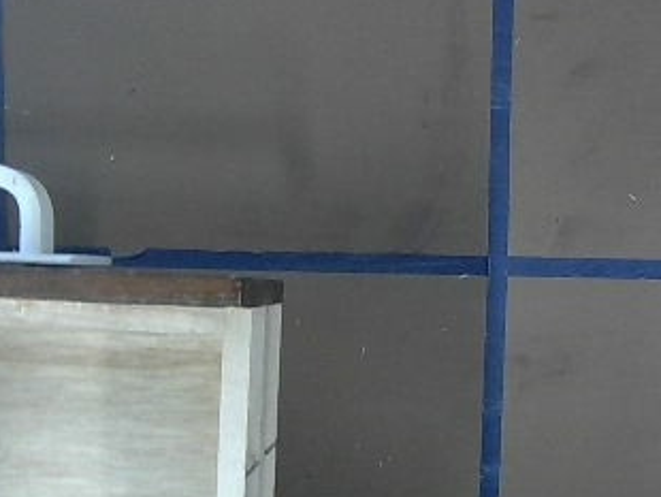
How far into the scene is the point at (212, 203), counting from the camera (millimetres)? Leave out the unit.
499

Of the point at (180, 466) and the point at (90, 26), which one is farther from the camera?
point at (90, 26)

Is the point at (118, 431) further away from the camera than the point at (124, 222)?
No

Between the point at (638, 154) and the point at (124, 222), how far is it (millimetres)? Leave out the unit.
254

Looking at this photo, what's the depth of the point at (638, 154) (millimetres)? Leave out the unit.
474

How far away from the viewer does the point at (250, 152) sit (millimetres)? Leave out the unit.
495

